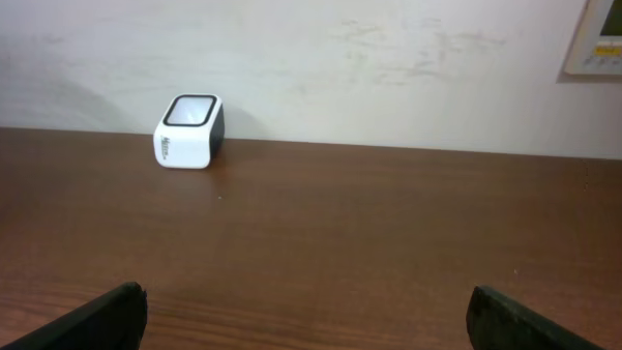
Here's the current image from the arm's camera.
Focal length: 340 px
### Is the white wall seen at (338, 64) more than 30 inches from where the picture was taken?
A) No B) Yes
A

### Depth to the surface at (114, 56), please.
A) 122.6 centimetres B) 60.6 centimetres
B

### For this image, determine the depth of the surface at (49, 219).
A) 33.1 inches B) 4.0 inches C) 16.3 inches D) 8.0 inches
C

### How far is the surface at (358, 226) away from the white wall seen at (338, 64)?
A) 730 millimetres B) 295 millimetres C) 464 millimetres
B

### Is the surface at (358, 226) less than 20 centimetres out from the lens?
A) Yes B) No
B

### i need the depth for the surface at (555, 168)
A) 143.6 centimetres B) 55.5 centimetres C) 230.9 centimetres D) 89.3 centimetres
B

